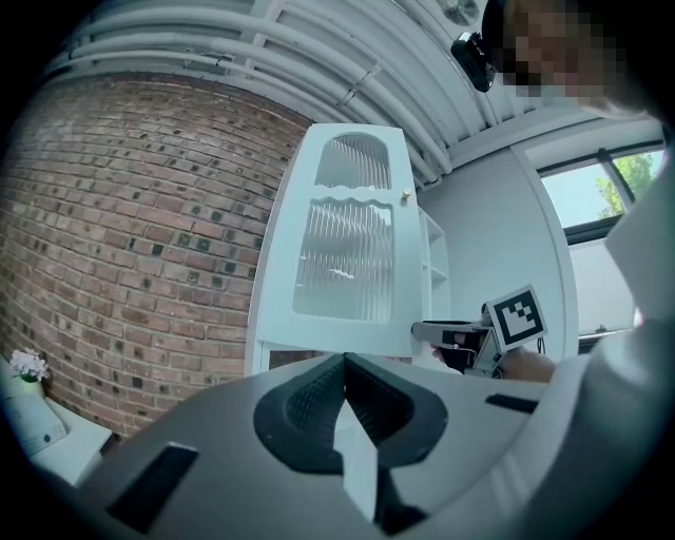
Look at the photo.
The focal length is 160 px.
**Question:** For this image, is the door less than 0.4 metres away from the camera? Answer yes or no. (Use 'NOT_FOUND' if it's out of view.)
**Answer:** yes

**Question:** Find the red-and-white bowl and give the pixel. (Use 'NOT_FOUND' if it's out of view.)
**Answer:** NOT_FOUND

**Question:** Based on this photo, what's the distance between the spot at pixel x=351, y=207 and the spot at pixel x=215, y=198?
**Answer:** 0.544 metres

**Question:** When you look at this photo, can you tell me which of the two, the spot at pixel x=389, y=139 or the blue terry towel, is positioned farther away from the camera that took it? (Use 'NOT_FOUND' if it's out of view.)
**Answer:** NOT_FOUND

